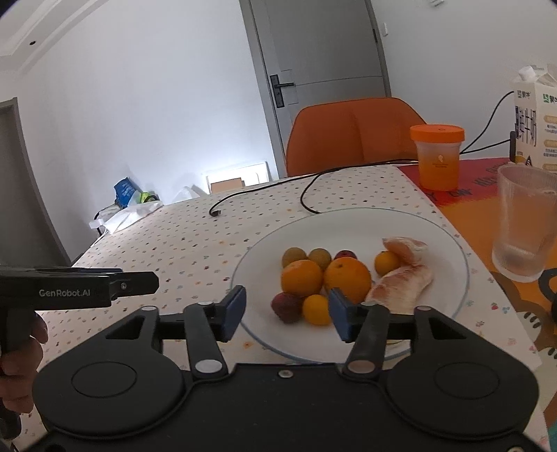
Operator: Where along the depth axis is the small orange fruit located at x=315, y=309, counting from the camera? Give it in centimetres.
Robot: 19.4 cm
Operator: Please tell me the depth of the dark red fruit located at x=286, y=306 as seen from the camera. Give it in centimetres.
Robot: 20.2 cm
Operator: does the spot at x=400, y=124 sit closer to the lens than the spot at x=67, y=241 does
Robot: yes
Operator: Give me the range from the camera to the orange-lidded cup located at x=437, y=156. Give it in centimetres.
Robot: 36.5 cm
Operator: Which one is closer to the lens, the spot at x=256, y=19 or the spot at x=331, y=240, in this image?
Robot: the spot at x=331, y=240
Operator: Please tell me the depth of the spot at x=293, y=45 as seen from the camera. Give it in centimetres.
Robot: 140.4 cm
